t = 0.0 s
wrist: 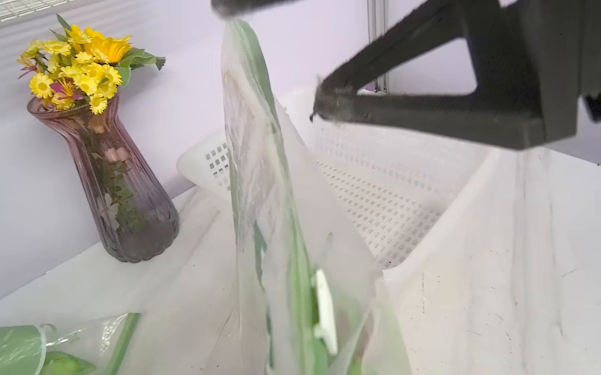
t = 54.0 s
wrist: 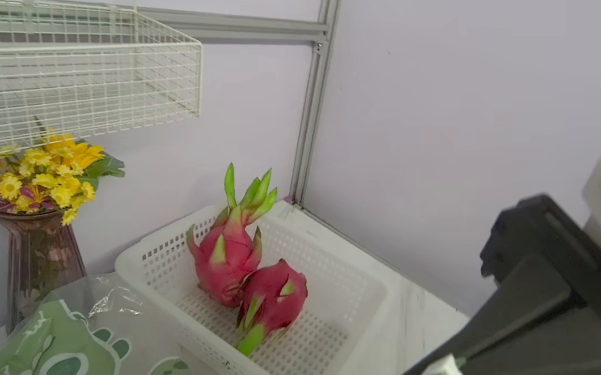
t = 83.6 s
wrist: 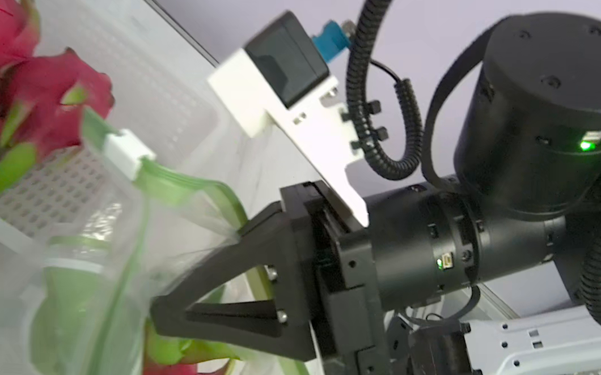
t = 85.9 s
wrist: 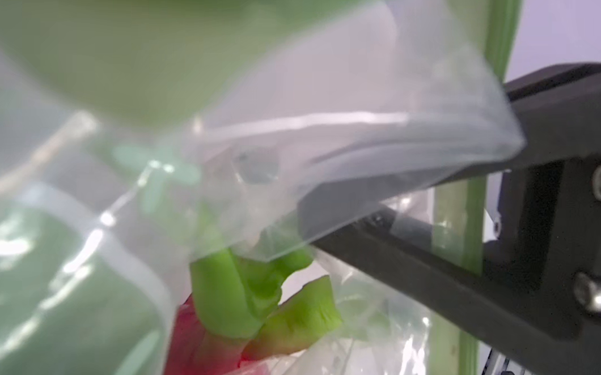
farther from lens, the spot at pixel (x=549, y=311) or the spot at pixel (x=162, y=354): the spot at pixel (x=162, y=354)
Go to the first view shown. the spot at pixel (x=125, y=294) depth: 50 cm
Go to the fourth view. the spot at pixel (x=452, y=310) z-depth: 9 cm
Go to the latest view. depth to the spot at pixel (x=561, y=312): 8 cm
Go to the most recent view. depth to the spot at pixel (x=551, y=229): 9 cm
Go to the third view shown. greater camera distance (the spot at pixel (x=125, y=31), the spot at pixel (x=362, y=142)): the spot at pixel (x=125, y=31)
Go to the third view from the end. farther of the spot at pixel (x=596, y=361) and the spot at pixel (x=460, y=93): the spot at pixel (x=460, y=93)
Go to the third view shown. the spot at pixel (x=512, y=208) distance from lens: 16 cm
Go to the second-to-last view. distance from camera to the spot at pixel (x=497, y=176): 15 cm
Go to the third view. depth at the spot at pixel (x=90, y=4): 47 cm
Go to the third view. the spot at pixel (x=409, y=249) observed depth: 18 cm
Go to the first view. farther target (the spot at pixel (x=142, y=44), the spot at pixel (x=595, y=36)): the spot at pixel (x=142, y=44)
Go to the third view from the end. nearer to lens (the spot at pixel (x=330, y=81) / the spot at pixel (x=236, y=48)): the spot at pixel (x=236, y=48)
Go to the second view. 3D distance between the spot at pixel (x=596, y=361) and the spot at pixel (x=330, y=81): 80 cm
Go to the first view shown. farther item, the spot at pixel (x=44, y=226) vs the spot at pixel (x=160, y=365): the spot at pixel (x=44, y=226)
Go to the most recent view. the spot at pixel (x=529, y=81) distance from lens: 10 cm
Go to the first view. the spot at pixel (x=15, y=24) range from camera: 45 cm
